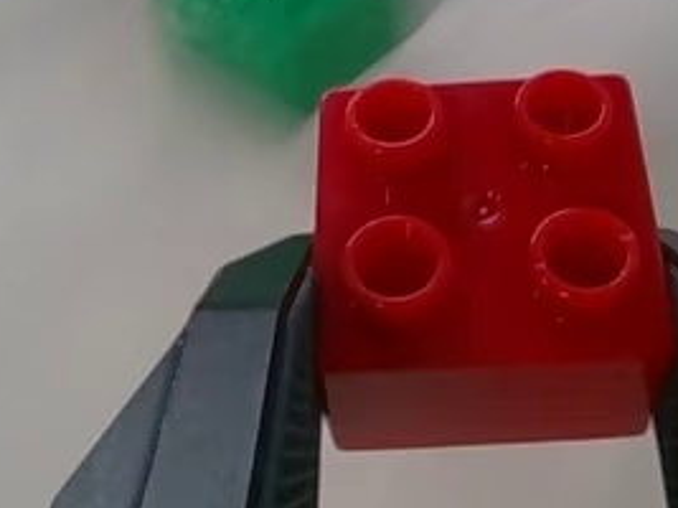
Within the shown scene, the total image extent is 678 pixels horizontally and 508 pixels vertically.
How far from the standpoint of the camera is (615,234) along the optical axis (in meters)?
0.085

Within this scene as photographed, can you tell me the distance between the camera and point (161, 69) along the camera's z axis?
191mm

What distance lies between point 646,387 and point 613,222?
0.015 metres

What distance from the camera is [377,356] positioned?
8.6 centimetres

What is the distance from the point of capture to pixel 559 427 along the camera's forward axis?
0.094 metres

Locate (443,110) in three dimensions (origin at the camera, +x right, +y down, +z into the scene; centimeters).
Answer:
(1.0, -1.4, 9.6)

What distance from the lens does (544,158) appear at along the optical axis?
0.091 meters

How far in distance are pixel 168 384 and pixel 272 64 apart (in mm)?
106

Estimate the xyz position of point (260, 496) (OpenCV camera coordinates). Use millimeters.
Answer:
(-5, 15, 65)

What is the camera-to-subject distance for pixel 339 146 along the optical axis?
96 mm

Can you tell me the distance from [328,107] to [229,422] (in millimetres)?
39

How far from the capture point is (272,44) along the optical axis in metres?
0.167

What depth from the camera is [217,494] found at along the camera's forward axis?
0.065 metres

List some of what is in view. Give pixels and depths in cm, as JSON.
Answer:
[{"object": "red block", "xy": [488, 260], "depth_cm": 8.8}]

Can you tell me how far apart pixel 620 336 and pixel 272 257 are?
1.23 inches
